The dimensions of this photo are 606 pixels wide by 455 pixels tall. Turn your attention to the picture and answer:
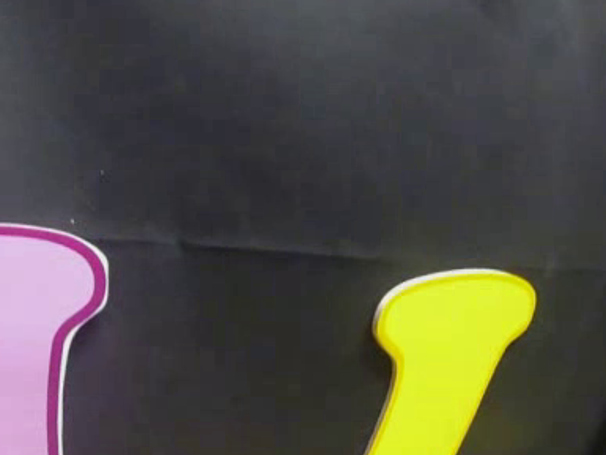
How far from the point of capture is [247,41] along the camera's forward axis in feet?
0.87

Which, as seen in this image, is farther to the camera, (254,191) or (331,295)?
(331,295)

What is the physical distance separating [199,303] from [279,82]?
0.466 feet

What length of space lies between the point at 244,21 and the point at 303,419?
26.5 cm

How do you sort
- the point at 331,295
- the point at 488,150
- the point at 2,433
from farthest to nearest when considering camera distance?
the point at 488,150 > the point at 331,295 > the point at 2,433

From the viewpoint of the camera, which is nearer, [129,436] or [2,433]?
[2,433]

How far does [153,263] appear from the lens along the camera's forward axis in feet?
0.81

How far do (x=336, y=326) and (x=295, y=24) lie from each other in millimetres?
198

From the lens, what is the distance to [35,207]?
0.22 metres

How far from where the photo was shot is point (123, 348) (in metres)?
0.24

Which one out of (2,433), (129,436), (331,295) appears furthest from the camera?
(331,295)

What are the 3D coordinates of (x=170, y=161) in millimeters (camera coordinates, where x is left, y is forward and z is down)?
(65, 247, -38)

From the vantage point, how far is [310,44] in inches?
11.08

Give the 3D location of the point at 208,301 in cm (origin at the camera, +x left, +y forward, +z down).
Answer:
(4.9, 26.1, 4.4)

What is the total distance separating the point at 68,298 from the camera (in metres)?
0.23

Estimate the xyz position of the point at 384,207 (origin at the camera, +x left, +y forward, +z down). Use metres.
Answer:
(-0.050, 0.306, -0.014)

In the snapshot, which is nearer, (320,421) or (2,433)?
(2,433)

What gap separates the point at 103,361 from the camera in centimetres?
23.8

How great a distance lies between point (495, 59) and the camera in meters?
0.36

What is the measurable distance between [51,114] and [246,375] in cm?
19.0

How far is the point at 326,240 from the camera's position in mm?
289

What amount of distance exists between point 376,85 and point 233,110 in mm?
98

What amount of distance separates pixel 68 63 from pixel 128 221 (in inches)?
3.78
